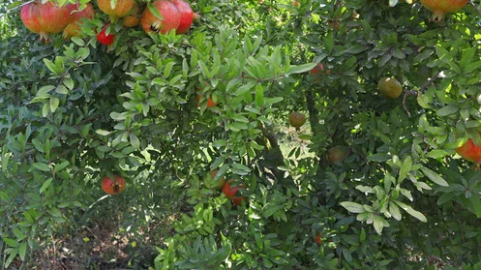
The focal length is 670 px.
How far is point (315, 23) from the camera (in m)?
1.665
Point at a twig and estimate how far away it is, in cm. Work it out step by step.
Position in the image: (418, 91)
Opposite edges: (403, 105), (440, 73)
Size in pixels = √((440 − 403)² + (105 − 73)²) = 49 px
Actual size ≈ 9.9 cm
Distance from the camera = focal length × actual size / size in pixels = 670 × 9.9 / 49 = 135.4 cm
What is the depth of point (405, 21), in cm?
144.6
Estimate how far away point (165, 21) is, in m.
1.302
